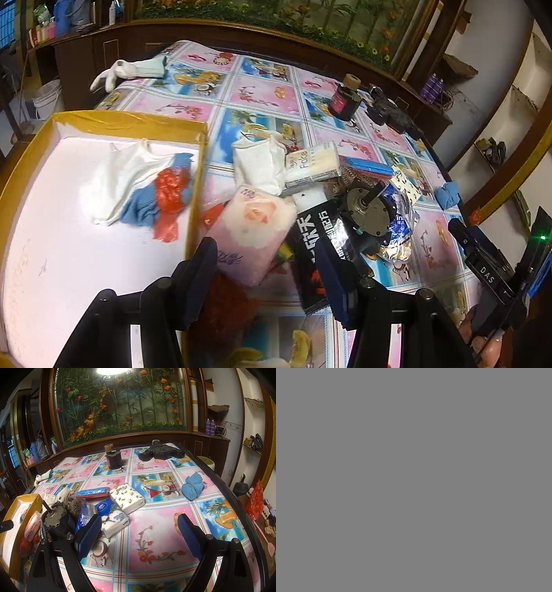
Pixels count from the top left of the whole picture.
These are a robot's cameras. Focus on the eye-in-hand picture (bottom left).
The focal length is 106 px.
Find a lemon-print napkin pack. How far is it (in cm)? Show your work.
Pixel: (127, 497)
Edges: (117, 505), (135, 490)
Apparent span = √((135 - 117)² + (505 - 490)²) = 23 px
True span ≈ 5.0 cm
Distance = focal length · true span / apparent span = 106 · 5.0 / 23 = 23.0 cm
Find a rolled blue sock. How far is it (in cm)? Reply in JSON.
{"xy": [193, 487], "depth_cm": 20.4}
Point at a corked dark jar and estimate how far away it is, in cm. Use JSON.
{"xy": [113, 459], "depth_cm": 35.5}
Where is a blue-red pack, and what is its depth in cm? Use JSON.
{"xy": [93, 493], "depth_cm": 21.5}
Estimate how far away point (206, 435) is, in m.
1.008
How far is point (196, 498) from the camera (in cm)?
21.7
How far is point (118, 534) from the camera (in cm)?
17.3
